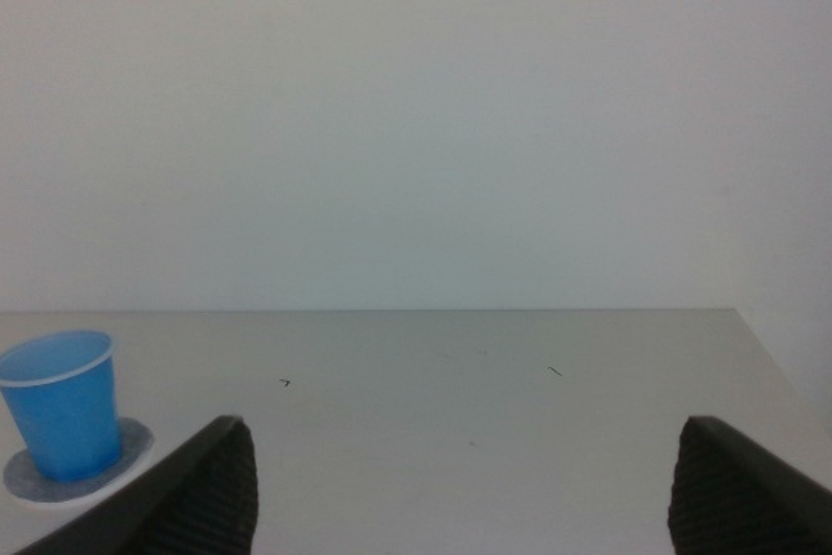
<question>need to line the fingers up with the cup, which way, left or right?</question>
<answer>Left.</answer>
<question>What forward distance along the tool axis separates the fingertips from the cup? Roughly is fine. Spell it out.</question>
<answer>Two hundred fifty millimetres.</answer>
